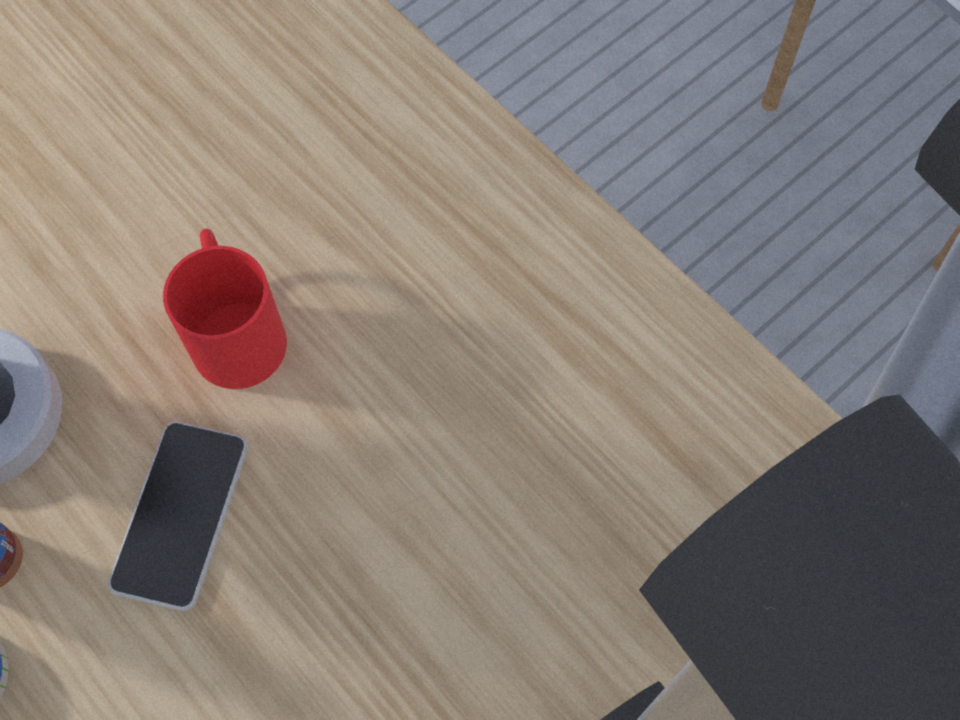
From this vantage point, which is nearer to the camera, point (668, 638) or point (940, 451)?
point (940, 451)

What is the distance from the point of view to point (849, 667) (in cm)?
32.9

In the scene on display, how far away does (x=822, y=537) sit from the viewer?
0.336 m

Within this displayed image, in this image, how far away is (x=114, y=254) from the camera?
1054mm

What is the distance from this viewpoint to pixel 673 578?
0.360 meters

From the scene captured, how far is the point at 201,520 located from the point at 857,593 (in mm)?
696

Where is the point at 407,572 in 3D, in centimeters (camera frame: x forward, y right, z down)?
(94.0, -5.5, 16.1)

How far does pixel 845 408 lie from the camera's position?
5.916 ft

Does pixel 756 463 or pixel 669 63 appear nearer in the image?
pixel 756 463

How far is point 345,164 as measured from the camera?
108.9 cm

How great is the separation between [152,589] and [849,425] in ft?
2.272

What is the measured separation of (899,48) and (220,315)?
1.464 meters

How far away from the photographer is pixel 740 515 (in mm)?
345

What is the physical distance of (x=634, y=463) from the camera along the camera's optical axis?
0.974 m

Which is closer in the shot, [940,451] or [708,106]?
[940,451]

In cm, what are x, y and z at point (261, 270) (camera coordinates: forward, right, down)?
(93.7, -16.5, -6.8)

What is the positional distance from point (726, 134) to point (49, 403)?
4.351 feet
